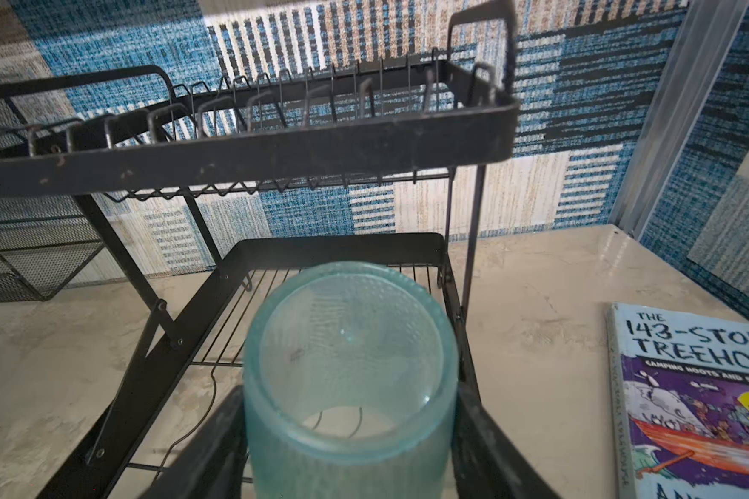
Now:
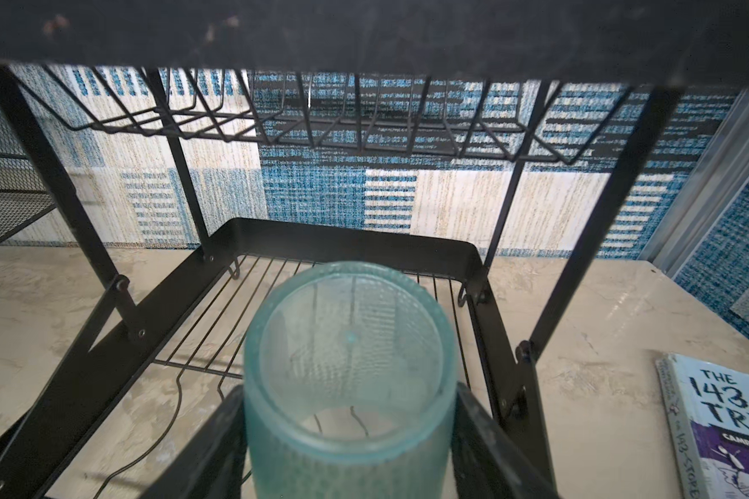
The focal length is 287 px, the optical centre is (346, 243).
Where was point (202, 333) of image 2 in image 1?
[226, 337]
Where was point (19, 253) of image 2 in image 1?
[71, 294]
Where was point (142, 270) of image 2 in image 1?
[172, 294]
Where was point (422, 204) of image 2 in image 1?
[402, 203]
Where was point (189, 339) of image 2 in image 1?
[216, 344]
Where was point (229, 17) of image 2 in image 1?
[210, 160]
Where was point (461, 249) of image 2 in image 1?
[433, 239]
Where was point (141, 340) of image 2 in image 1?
[180, 347]
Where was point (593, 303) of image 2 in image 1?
[557, 269]
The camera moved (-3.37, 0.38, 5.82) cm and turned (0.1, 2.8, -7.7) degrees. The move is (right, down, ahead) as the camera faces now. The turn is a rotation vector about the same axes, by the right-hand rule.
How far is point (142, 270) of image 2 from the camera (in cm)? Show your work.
Same point in image 1: (172, 294)
Lens distortion: small
Corrected for the turn = (172, 294) rotated by (-0.1, -2.8, 7.7) degrees = (147, 271)
Shift in x = 147 - 142 = 5 px, too small to triangulate
Depth by eye ~ 38.4 cm
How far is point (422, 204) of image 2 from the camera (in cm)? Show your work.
Same point in image 1: (402, 203)
Lens distortion: small
Corrected for the turn = (402, 203) rotated by (-0.1, -2.8, 7.7) degrees = (392, 211)
Shift in x = 392 - 422 = -30 px
Pixels from centre = 392 - 346 = 46 px
Depth = (focal length * move right - pixels from centre * move ahead) / shift = (287 * (-3.37) - 46 * 5.82) / (-30) = (-967.19 - 267.72) / (-30) = -1234.91 / (-30) = 41.2 cm
